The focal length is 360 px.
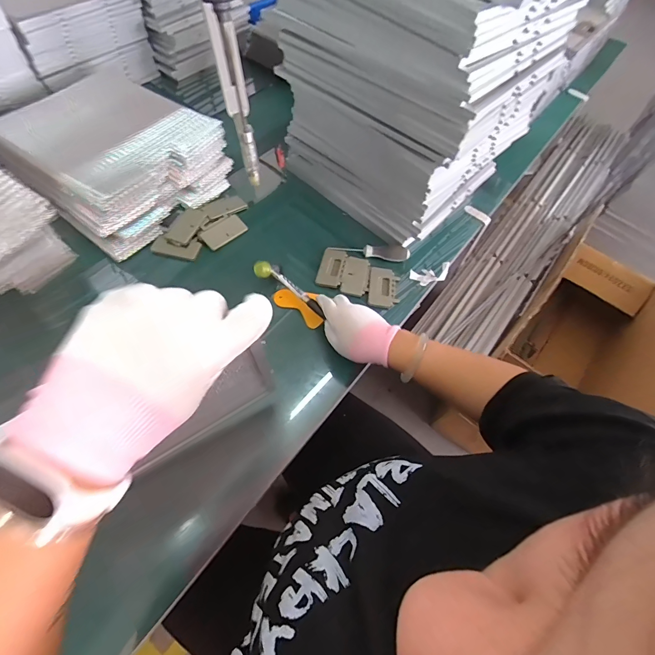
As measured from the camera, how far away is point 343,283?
2.185 ft

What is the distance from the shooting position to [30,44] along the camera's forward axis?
0.72 m

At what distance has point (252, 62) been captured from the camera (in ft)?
3.40

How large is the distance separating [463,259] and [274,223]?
49.9cm

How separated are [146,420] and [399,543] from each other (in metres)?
0.21

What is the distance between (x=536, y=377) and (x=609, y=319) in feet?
2.18

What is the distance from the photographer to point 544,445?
0.28 metres

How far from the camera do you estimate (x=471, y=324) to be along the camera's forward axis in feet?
2.80

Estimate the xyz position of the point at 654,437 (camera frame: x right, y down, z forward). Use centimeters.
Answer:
(21.5, 7.2, 23.7)

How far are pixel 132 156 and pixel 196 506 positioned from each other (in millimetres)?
651

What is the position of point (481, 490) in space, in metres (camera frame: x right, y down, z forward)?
(0.115, 0.122, 0.268)

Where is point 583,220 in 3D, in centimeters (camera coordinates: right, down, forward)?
(67.8, -28.4, 95.1)

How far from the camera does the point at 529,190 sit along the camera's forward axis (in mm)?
1077

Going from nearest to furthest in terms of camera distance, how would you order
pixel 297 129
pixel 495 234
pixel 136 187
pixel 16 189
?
1. pixel 16 189
2. pixel 136 187
3. pixel 297 129
4. pixel 495 234

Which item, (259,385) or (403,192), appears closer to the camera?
(259,385)

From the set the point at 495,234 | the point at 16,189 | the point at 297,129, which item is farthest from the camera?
the point at 495,234

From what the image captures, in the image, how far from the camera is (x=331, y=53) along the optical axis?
51.9 cm

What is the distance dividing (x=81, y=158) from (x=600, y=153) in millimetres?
1454

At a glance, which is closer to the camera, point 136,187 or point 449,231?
point 136,187

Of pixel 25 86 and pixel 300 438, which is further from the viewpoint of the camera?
pixel 25 86

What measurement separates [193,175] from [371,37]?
0.40m

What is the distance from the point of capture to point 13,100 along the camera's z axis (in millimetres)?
752

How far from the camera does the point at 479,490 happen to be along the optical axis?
0.27 metres
